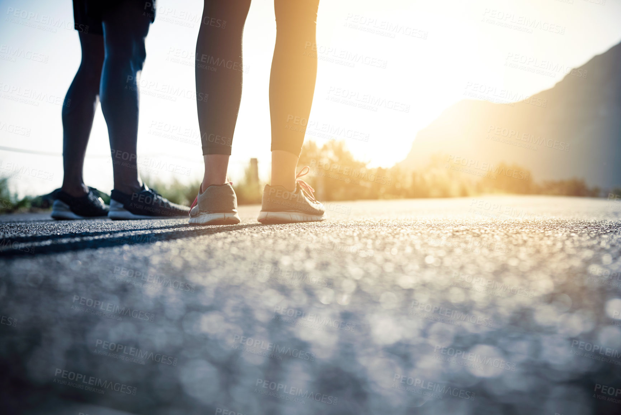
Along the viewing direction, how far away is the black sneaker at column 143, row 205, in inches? about 60.4 in
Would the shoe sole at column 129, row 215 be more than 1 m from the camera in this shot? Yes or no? yes
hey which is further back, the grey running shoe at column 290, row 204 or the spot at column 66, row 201 the spot at column 66, row 201
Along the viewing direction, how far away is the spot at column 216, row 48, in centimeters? about 120.7 cm
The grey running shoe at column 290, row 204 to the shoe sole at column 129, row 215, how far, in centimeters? about 65.5 cm
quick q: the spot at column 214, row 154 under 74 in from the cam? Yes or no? yes
